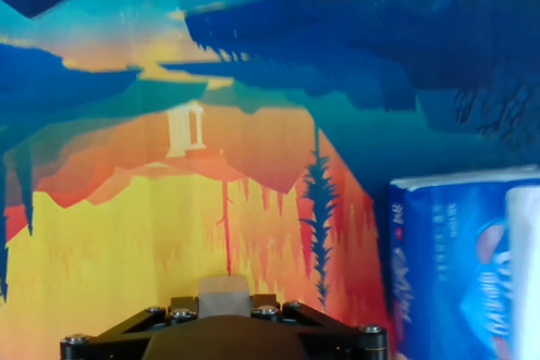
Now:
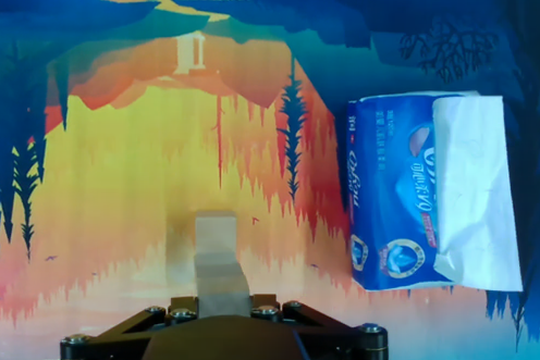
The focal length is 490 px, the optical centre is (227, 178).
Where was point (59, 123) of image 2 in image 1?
[23, 227]
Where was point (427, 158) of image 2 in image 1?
[501, 265]
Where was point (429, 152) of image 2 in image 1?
[504, 258]
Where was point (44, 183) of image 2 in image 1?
[8, 302]
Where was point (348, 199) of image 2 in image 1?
[395, 306]
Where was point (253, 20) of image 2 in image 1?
[263, 84]
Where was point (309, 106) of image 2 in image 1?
[340, 187]
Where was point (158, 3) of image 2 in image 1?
[142, 71]
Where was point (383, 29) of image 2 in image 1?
[432, 87]
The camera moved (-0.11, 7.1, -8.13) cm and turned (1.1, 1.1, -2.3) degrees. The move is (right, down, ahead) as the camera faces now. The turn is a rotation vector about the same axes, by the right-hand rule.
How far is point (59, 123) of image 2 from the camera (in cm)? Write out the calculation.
Same point in image 1: (23, 227)
Lens distortion: small
Without the rotation = (23, 227) rotated by (-1.1, -1.1, 2.3) degrees = (9, 228)
Shift in y = 228 - 123 = 105 px
Pixels from centre = 228 - 178 = 50 px
Depth = (focal length * move down - pixels from centre * move ahead) / shift = (490 * 7.1 - 50 * (-8.13)) / 105 = (3479 - (-406.5)) / 105 = 3885.5 / 105 = 37.0 cm
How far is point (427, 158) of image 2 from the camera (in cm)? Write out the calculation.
Same point in image 1: (501, 265)
Lens distortion: small
Without the rotation = (501, 265) rotated by (-1.1, -1.1, 2.3) degrees = (486, 284)
Shift in y = 284 - 158 = 126 px
Pixels from centre = 284 - 178 = 106 px
Depth = (focal length * move down - pixels from centre * move ahead) / shift = (490 * 7.1 - 106 * (-8.13)) / 126 = (3479 - (-861.78)) / 126 = 4340.78 / 126 = 34.5 cm
